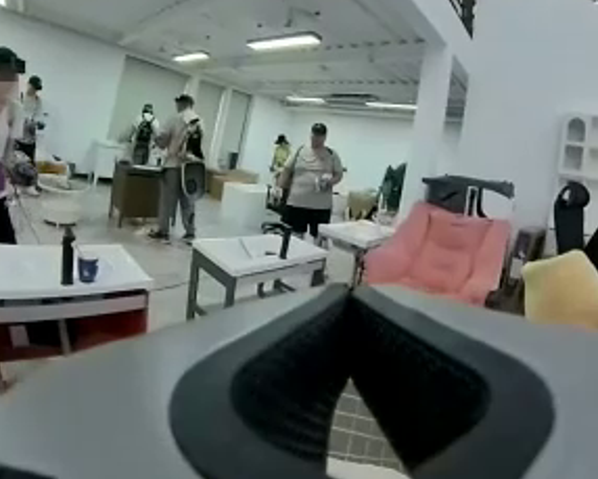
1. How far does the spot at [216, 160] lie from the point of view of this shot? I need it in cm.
631.3
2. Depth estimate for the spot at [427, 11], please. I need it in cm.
196.2
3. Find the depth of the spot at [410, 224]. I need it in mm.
1900
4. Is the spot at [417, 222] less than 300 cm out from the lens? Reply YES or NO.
YES
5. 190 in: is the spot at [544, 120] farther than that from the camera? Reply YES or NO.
NO
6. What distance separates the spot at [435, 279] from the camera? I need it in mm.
1744
